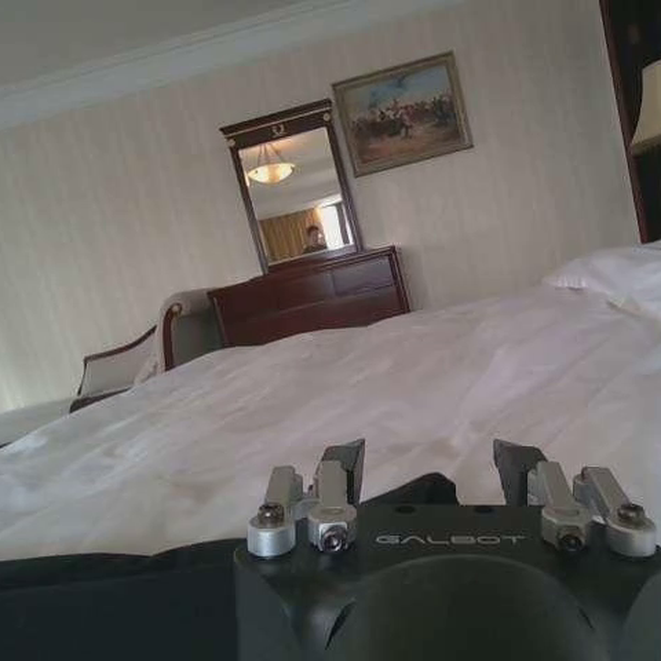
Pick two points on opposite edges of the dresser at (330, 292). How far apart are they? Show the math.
Physical span ≈ 115.3 cm
Edge pixels: (215, 313), (402, 280)
Apparent span = √((402 − 215)² + (313 − 280)²) = 190 px
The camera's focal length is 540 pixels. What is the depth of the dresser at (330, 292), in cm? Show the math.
Depth = focal length × physical span / apparent span = 540 × 115.3 / 190 = 327.7 cm
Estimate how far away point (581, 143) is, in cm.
347.5
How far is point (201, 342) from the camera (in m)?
3.284
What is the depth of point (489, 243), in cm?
359.5
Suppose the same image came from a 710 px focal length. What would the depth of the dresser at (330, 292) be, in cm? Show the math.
Depth = focal length × physical span / apparent span = 710 × 115.3 / 190 = 430.9 cm
